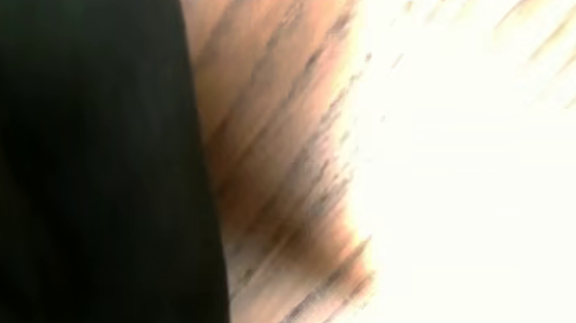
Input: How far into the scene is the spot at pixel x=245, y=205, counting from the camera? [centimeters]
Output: That's 10.7 centimeters.
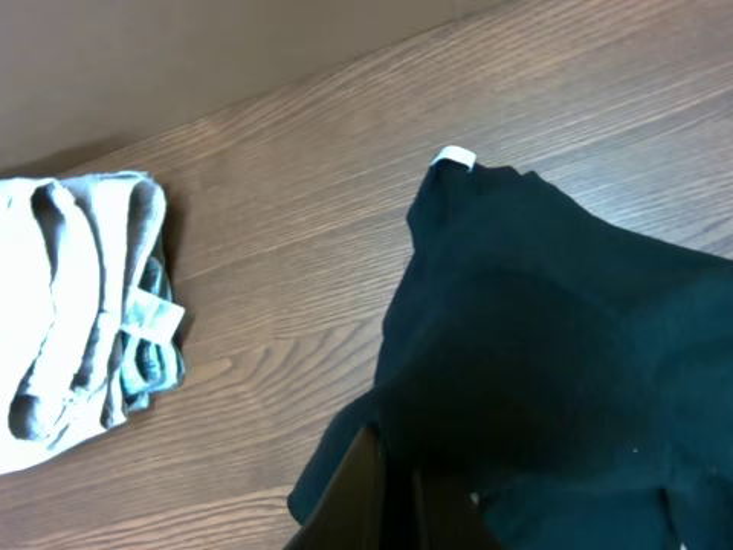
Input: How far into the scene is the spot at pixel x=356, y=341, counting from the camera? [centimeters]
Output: That's 43.9 centimeters.
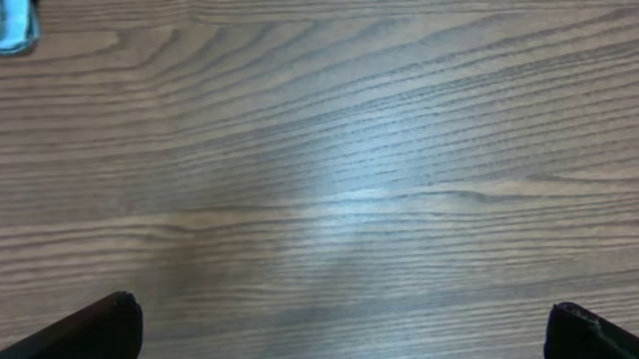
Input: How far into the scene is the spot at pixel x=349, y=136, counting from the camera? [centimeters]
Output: That's 28.7 centimeters.
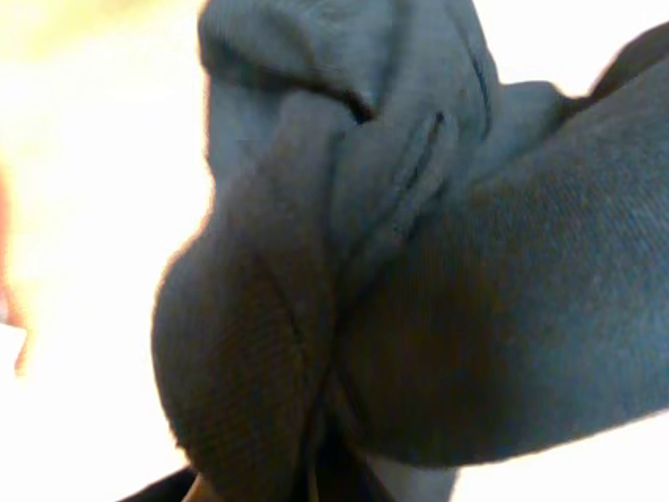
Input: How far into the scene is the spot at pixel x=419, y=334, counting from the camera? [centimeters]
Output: That's 12.8 centimeters.
